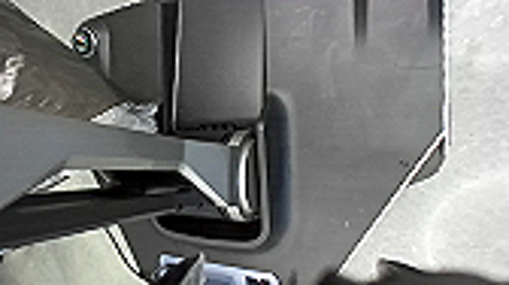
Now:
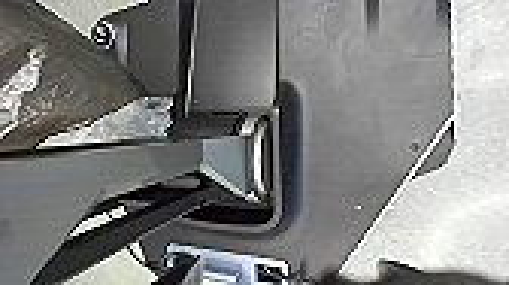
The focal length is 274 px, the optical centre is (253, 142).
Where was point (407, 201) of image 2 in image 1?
[401, 202]
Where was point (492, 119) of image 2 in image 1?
[486, 119]
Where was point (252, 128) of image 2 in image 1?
[239, 147]
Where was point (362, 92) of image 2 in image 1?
[350, 106]
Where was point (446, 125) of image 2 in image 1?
[435, 143]
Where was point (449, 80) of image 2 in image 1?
[440, 96]
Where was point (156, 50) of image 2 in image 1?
[139, 57]
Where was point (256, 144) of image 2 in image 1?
[241, 161]
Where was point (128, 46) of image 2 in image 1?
[111, 55]
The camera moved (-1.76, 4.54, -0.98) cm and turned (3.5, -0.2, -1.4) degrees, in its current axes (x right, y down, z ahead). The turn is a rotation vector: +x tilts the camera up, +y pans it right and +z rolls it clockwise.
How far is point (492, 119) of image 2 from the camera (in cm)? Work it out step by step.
Match in image 1: (486, 119)
Lens distortion: small
With the camera's turn undone = (486, 119) rotated by (-3.5, 0.2, 1.4) degrees = (487, 141)
Disparity in y = 141 - 119 = 22 px
Pixels from centre = 141 - 142 = -1 px
Depth = (focal length × move down - pixels from centre × move ahead) / disparity = (274 × 4.54 - (-1) × (-0.98)) / 22 = (1243.96 - 0.98) / 22 = 1242.98 / 22 = 56.5 cm
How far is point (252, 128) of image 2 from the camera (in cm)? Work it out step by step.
Match in image 1: (239, 147)
Lens distortion: small
With the camera's turn undone = (239, 147) rotated by (-3.5, 0.2, 1.4) degrees = (240, 163)
Disparity in y = 163 - 128 = 35 px
Pixels from centre = 163 - 142 = 21 px
Depth = (focal length × move down - pixels from centre × move ahead) / disparity = (274 × 4.54 - 21 × (-0.98)) / 35 = (1243.96 - (-20.58)) / 35 = 1264.54 / 35 = 36.1 cm
